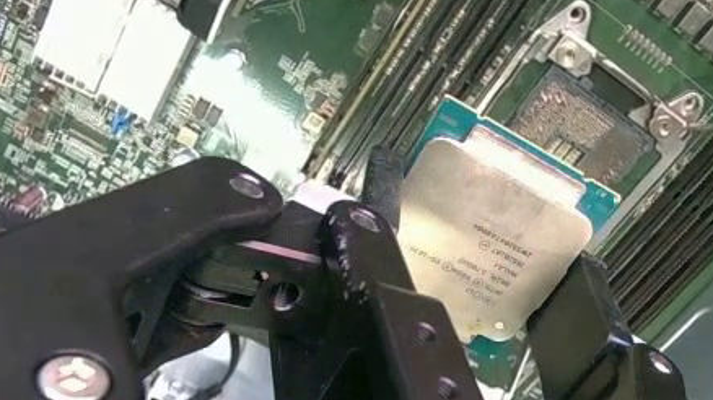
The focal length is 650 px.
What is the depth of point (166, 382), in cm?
32.0
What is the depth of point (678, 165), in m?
0.255
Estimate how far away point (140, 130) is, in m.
0.247
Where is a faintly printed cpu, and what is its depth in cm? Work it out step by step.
Pixel: (511, 223)
Edges: (404, 187), (560, 279)
Apparent size = sqrt((560 - 404)**2 + (279 - 187)**2) = 181 px
Real size ~ 4.2 cm
Depth = focal length * real size / apparent size = 650 * 4.2 / 181 = 15.1 cm
